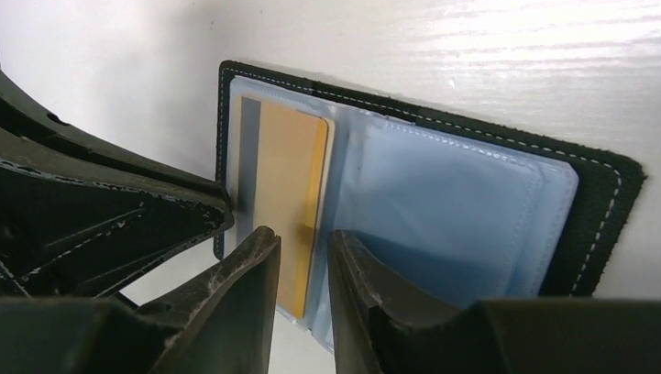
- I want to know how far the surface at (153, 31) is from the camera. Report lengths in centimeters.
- 22.2 centimeters
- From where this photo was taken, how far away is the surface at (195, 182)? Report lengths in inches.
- 6.7 inches
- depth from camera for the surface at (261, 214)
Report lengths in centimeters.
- 17.3 centimeters
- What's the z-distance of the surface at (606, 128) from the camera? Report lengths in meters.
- 0.099 meters
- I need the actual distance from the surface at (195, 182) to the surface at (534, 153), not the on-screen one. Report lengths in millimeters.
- 130 millimeters
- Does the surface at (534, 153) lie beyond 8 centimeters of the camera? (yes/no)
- yes
